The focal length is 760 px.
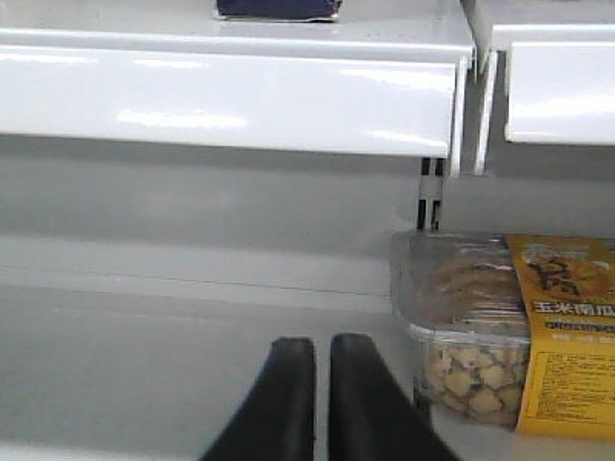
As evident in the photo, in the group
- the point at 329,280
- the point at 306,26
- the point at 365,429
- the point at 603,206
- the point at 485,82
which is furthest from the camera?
the point at 329,280

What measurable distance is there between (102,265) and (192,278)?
0.084 meters

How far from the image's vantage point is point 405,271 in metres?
0.559

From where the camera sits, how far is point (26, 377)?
590mm

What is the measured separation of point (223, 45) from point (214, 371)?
39.2cm

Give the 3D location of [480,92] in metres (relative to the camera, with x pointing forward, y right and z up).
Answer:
(0.232, 0.053, 0.042)

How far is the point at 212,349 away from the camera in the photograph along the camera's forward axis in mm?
618

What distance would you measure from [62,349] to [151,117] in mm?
428

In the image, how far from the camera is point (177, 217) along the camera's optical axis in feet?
2.167

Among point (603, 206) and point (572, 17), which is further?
point (603, 206)

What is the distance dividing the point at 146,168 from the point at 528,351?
1.135 ft

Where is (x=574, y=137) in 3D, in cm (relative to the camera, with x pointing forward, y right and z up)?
(21.6, 7.6, 2.6)

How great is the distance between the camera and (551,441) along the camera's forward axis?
51.2 cm

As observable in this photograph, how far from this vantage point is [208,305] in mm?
680

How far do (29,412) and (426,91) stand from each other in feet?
1.422

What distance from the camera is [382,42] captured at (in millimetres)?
238

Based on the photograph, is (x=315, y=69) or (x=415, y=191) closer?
(x=315, y=69)

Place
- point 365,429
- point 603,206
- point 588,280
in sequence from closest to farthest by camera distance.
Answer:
point 365,429
point 588,280
point 603,206

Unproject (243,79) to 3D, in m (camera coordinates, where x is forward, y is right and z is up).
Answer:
(0.237, -0.020, 0.047)

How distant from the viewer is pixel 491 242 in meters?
0.597

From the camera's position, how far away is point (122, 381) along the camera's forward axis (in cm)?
58.2

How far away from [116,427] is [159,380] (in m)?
0.057

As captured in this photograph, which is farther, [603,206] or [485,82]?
[603,206]
